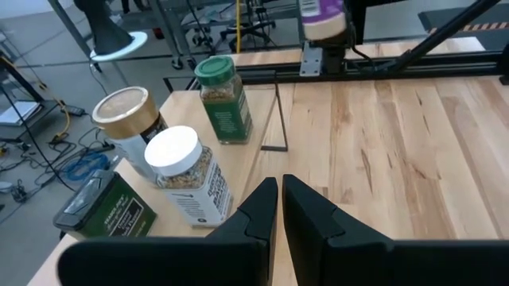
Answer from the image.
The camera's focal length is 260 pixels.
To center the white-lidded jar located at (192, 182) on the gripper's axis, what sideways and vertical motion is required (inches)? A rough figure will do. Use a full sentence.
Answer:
The in-plane displacement from the gripper axis to the white-lidded jar located at (192, 182) amounts to 2 in to the left and 2 in down.
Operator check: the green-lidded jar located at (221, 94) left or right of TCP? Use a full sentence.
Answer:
The lateral correction needed for the green-lidded jar located at (221, 94) is to the left.
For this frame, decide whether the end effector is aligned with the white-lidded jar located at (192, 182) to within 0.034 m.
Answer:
no
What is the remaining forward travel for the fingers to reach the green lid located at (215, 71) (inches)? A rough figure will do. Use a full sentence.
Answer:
Depth-wise, along the approach, the green lid located at (215, 71) lies in front of the fingers by 8 in.
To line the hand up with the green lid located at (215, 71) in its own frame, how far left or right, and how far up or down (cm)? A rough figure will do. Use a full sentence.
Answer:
The in-plane displacement from the gripper axis to the green lid located at (215, 71) amounts to 6 cm to the left and 4 cm up.
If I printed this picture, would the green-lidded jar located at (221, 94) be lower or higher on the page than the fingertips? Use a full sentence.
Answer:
The green-lidded jar located at (221, 94) is higher in the picture.
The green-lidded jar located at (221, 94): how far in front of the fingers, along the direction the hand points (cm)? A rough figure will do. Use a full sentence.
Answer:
Only counting the approach direction, the green-lidded jar located at (221, 94) is forward of the fingertip plane by 20 cm.
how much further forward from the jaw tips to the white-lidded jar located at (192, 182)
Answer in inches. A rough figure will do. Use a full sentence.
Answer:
Along the gripper's pointing direction, the white-lidded jar located at (192, 182) lies ahead of the fingertips by 4 in.
